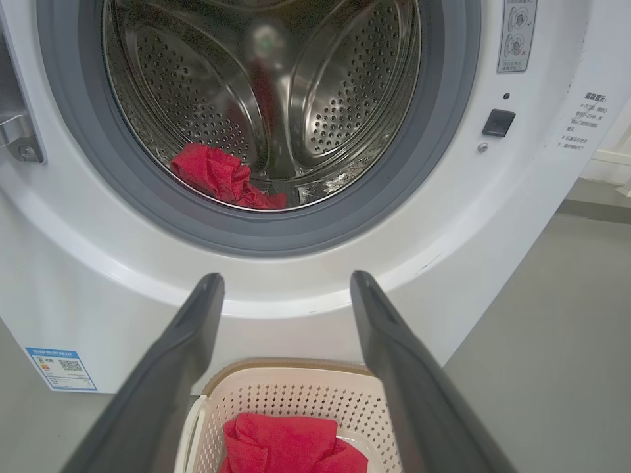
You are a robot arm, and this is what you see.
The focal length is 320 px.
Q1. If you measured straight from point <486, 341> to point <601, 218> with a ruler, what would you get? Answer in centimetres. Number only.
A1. 91.7

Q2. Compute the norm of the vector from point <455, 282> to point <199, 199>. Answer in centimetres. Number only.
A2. 30.4

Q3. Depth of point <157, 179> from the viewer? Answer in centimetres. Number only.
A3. 31.2

